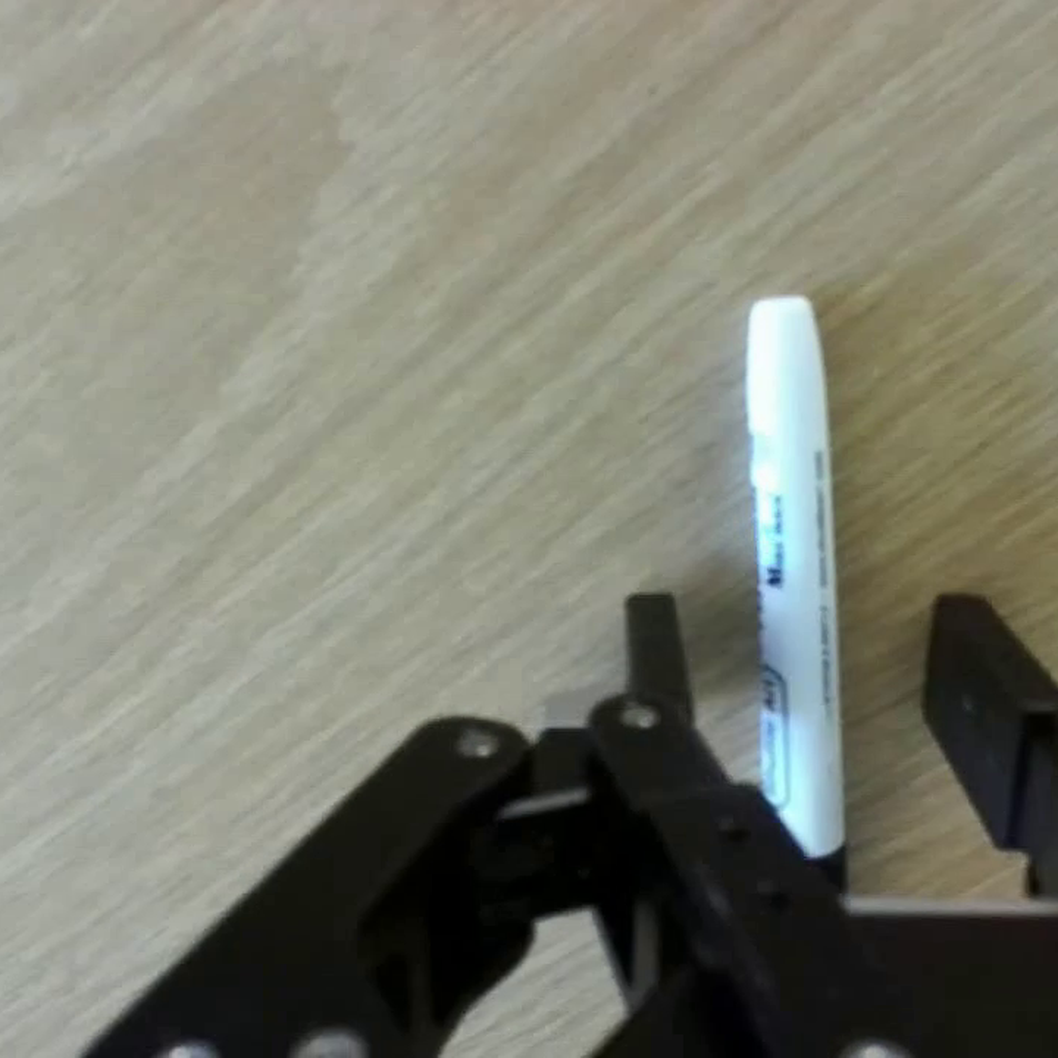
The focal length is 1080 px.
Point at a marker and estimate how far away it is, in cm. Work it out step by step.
Position in the image: (801, 739)
Opposite edges: (759, 594), (835, 592)
Apparent span = sqrt((835 - 759)^2 + (594 - 592)^2) = 76 px
Actual span: about 1.2 cm
Distance = focal length * actual span / apparent span = 1080 * 1.2 / 76 = 17.1 cm
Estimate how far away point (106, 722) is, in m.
0.19
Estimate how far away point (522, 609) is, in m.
0.18
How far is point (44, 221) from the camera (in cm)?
16.2
